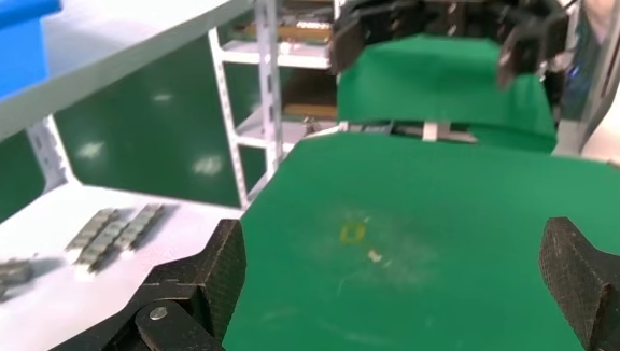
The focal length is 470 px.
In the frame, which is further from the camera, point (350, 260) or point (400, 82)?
point (400, 82)

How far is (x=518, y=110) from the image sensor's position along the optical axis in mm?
1344

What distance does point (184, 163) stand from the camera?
2.522 m

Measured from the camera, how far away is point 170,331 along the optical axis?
103 millimetres

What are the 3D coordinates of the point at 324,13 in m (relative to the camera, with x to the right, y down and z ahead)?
(0.061, -0.613, 1.814)

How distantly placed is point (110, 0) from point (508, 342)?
557 millimetres

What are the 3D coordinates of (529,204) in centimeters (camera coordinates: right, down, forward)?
(32.1, 4.1, 65.6)

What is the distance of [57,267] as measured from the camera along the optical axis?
2.477 ft

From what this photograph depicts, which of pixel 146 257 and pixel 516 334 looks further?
pixel 146 257

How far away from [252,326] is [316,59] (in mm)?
1270

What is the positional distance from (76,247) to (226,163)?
5.733 ft

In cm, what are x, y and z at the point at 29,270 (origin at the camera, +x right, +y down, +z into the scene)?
(-42.4, 14.7, 74.9)

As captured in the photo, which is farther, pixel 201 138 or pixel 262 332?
pixel 201 138

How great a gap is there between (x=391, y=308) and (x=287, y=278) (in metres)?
0.127

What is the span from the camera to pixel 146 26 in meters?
0.467

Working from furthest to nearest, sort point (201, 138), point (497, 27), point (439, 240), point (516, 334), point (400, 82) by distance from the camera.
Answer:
point (201, 138), point (400, 82), point (439, 240), point (516, 334), point (497, 27)

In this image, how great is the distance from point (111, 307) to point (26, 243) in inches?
9.44

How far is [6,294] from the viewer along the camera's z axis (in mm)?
713

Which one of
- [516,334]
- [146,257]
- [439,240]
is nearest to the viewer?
[516,334]

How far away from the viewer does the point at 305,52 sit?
1.675 metres

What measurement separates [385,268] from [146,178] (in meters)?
2.062

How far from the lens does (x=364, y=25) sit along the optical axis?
0.309 m

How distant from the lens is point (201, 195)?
2277mm
